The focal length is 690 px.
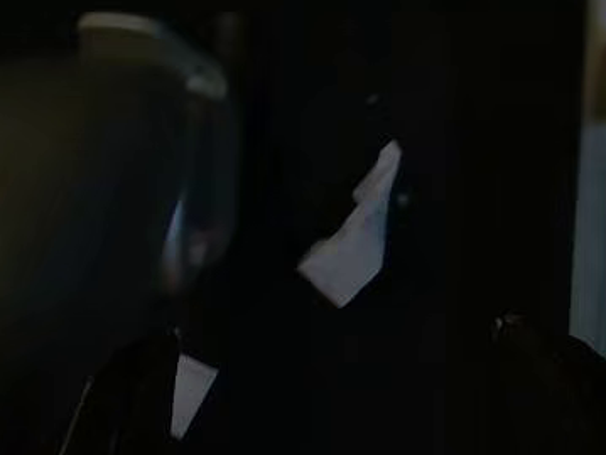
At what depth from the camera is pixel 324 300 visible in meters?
0.590

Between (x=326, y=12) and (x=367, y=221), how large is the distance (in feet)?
0.561

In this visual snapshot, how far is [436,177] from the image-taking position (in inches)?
22.01

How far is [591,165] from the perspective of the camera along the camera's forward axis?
543 millimetres

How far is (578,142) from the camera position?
1.772 ft

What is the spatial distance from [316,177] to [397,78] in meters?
0.102

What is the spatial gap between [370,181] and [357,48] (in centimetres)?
10.7

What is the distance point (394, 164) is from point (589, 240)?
169mm

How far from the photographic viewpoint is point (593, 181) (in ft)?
1.789

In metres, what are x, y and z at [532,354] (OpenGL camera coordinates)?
(0.032, -0.018, -0.096)

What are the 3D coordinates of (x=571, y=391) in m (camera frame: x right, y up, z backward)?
(0.034, -0.021, -0.086)

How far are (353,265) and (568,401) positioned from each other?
1.629ft

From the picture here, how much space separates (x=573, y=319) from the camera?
56.7 centimetres

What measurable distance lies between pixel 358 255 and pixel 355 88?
0.138 m

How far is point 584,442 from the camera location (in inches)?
3.14

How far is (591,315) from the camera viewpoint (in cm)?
56.5

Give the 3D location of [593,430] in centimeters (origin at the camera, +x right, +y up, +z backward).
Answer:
(3.3, -2.3, -7.9)

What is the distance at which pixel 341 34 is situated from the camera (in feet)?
1.791
